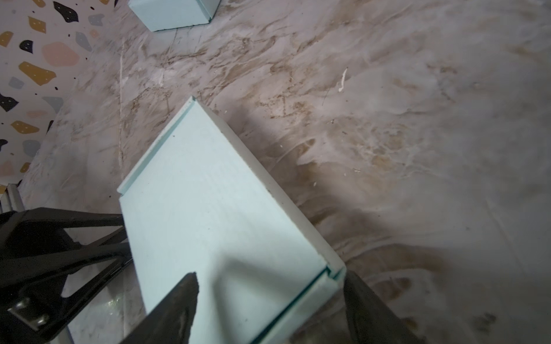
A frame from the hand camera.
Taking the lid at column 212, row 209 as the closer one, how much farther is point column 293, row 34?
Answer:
0.068 m.
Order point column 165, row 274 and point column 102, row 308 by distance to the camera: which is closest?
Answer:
Point column 165, row 274.
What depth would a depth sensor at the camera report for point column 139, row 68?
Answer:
0.311 m.
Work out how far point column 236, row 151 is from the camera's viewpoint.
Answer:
0.119 m.
